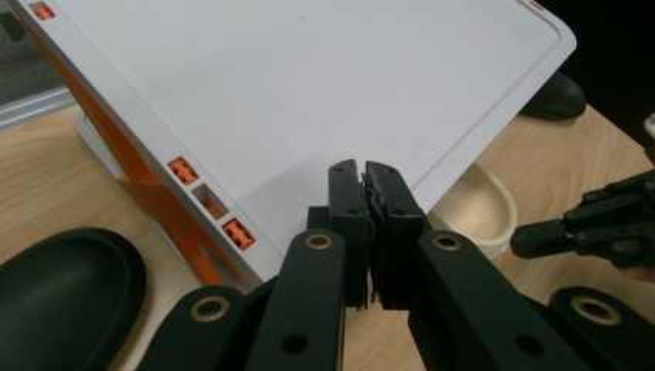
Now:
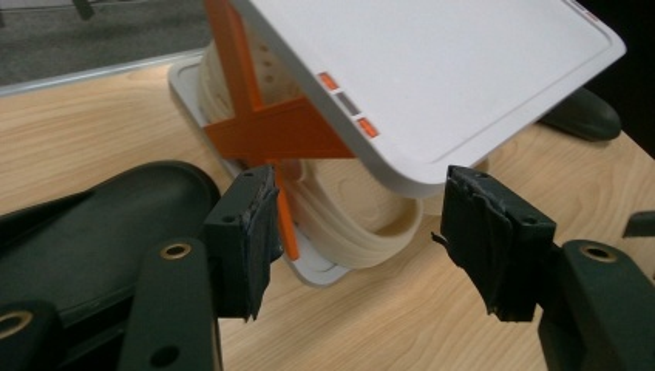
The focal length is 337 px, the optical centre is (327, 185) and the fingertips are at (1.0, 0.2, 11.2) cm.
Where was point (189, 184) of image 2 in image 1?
[101, 256]
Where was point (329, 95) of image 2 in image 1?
[185, 191]
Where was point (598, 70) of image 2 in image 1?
[547, 75]
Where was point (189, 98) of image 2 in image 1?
[97, 146]
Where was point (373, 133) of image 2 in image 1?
[245, 241]
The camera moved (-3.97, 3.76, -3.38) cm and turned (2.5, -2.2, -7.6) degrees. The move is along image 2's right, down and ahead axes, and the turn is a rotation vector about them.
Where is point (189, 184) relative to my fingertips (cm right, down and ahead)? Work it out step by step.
Match in image 1: (101, 256)
Lens distortion: small
With the camera's turn undone = (101, 256) rotated by (-2.5, 2.2, 7.6) degrees = (109, 240)
Parallax in x = 109 − 189 = -80 px
Pixels from centre = 109 − 327 = -218 px
Depth = (focal length × move right − pixels from centre × move ahead) ÷ parallax = (337 × (-3.97) − (-218) × (-3.38)) ÷ (-80) = (-1337.89 − 736.84) ÷ (-80) = -2074.73 ÷ (-80) = 25.9 cm
Right of the camera ≈ -10.8 cm
Down from the camera ≈ -0.1 cm
From the fingertips = (right, down, depth) − fingertips = (-10.8, -0.1, 25.9) − (1.0, 0.2, 11.2) = (-11.8, -0.3, 14.7) cm
Would the fingertips close on that exact spot? no
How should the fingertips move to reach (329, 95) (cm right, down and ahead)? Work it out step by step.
Match in image 1: (185, 191)
Lens distortion: small
With the camera's turn undone = (185, 191) rotated by (-2.5, 2.2, 7.6) degrees = (199, 188)
Parallax in x = 199 − 329 = -130 px
Pixels from centre = 199 − 327 = -128 px
Depth = (focal length × move right − pixels from centre × move ahead) ÷ parallax = (337 × (-3.97) − (-128) × (-3.38)) ÷ (-130) = (-1337.89 − 432.64) ÷ (-130) = -1770.53 ÷ (-130) = 13.6 cm
Right of the camera = (x − centre x) × depth ÷ focal length = (329 − 327) × 13.6 ÷ 337 = 0.1 cm
Down from the camera = (y − centre y) × depth ÷ focal length = (95 − 185) × 13.6 ÷ 337 = -3.6 cm
From the fingertips = (right, down, depth) − fingertips = (0.1, -3.6, 13.6) − (1.0, 0.2, 11.2) = (-0.9, -3.8, 2.4) cm
Would the fingertips close on that exact spot? no
